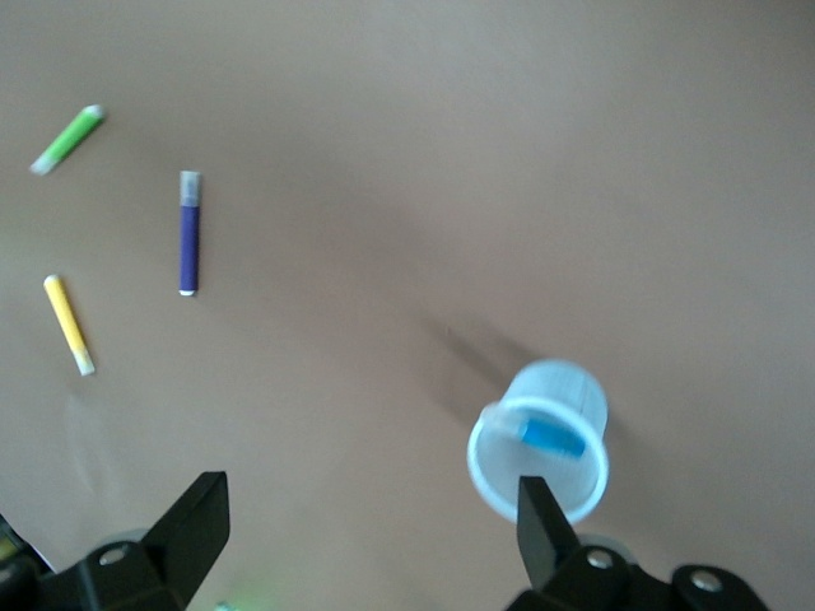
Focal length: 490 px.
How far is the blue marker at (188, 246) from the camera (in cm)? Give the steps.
Actual size ≈ 13.0 cm
Endpoints: (187, 296), (190, 172)
Apparent size = √((190 - 187)² + (296 - 172)²) = 124 px
Depth = focal length · actual size / apparent size = 490 · 13.0 / 124 = 51.4 cm
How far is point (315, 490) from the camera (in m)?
0.526
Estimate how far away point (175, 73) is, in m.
0.492
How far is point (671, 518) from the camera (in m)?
0.384
